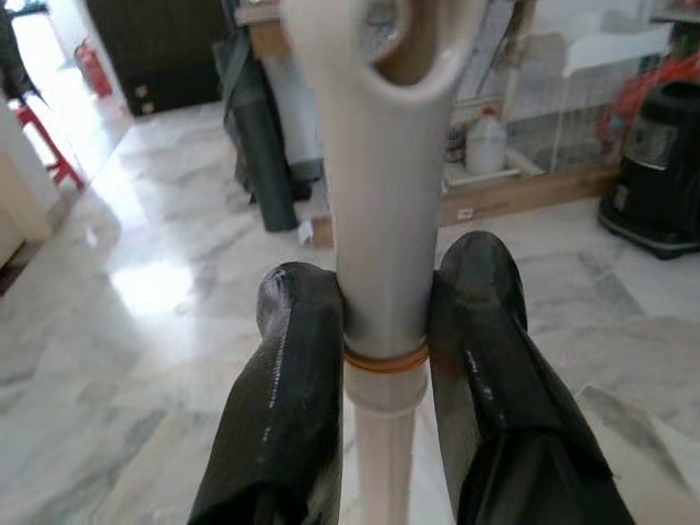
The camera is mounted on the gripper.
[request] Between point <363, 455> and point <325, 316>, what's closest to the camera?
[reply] Point <325, 316>.
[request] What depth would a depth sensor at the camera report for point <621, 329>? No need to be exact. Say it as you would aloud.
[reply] One thousand sixty-five millimetres.
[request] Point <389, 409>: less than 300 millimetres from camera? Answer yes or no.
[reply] Yes.
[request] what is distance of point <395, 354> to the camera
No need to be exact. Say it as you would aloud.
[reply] One hundred one millimetres.
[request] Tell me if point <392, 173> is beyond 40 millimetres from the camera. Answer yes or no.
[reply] Yes.
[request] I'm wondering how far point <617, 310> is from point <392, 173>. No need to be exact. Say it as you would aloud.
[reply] One thousand two hundred thirty-eight millimetres.
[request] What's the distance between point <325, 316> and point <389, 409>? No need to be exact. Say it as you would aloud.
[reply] Forty-eight millimetres.
